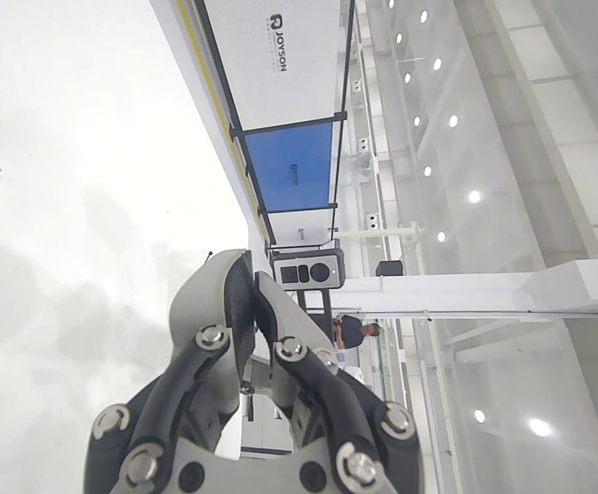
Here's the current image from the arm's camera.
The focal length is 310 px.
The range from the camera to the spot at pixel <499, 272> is 3.74 m.
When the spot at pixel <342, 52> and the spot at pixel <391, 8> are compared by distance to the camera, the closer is the spot at pixel <342, 52>.
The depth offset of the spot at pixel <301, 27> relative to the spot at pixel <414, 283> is -1.63 m.
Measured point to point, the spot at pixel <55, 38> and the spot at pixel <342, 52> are 2.36 m apart.
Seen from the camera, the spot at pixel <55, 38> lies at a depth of 0.20 m.
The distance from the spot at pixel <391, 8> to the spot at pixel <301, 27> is 4.52 m.
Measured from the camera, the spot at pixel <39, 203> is 0.17 m away.
